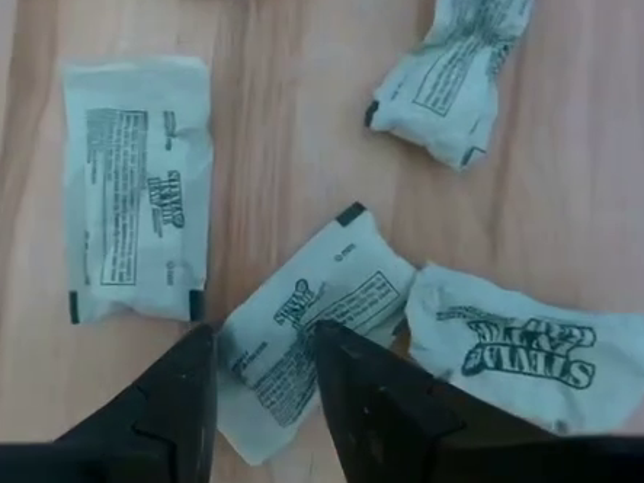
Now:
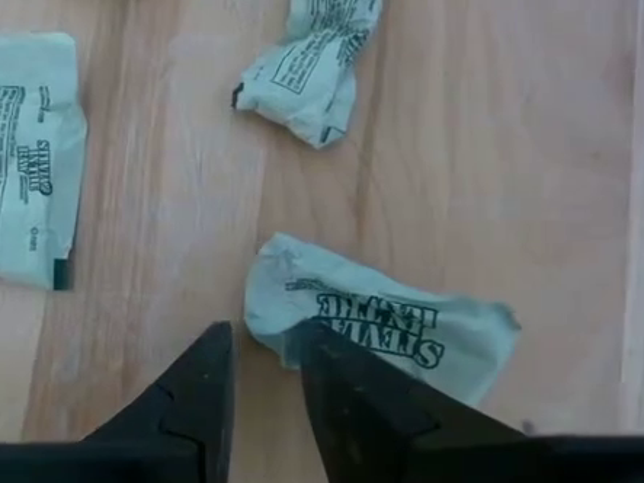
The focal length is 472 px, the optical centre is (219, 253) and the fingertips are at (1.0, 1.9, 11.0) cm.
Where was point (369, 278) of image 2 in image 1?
[518, 301]
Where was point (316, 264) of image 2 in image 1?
[466, 290]
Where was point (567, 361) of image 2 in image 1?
out of view
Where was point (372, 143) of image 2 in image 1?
[509, 155]
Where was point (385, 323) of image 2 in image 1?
[530, 346]
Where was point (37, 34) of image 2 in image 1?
[163, 57]
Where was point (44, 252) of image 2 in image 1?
[181, 286]
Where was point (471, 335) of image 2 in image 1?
[623, 351]
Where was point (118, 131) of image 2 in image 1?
[244, 152]
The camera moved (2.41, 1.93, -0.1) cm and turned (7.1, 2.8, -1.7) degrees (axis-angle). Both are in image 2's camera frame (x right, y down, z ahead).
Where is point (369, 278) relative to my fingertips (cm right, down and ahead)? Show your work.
Same point in image 1: (518, 301)
Lens distortion: small
Without the rotation = (518, 301) rotated by (-7.1, -2.8, 1.7) degrees = (490, 367)
Parallax in x = 490 − 369 = 121 px
Pixels from centre = 490 − 219 = 271 px
Depth = (focal length × move right − pixels from centre × move ahead) ÷ parallax = (472 × 2.41 − 271 × (-0.1)) ÷ 121 = (1137.52 − (-27.1)) ÷ 121 = 1164.62 ÷ 121 = 9.6 cm
Right of the camera = (x − centre x) × depth ÷ focal length = (369 − 219) × 9.6 ÷ 472 = 3.1 cm
Down from the camera = (y − centre y) × depth ÷ focal length = (278 − 253) × 9.6 ÷ 472 = 0.5 cm
From the fingertips = (right, down, depth) − fingertips = (3.1, 0.5, 9.6) − (1.0, 1.9, 11.0) = (2.1, -1.4, -1.4) cm
Would closing now pinch that exact spot? maybe
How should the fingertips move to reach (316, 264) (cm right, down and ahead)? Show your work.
Same point in image 1: (466, 290)
Lens distortion: small
Without the rotation = (466, 290) rotated by (-7.1, -2.8, 1.7) degrees = (439, 355)
Parallax in x = 439 − 316 = 123 px
Pixels from centre = 439 − 219 = 220 px
Depth = (focal length × move right − pixels from centre × move ahead) ÷ parallax = (472 × 2.41 − 220 × (-0.1)) ÷ 123 = (1137.52 − (-22)) ÷ 123 = 1159.52 ÷ 123 = 9.4 cm
Right of the camera = (x − centre x) × depth ÷ focal length = (316 − 219) × 9.4 ÷ 472 = 1.9 cm
Down from the camera = (y − centre y) × depth ÷ focal length = (264 − 253) × 9.4 ÷ 472 = 0.2 cm
From the fingertips = (right, down, depth) − fingertips = (1.9, 0.2, 9.4) − (1.0, 1.9, 11.0) = (0.9, -1.7, -1.6) cm
Would closing now pinch that exact spot? no
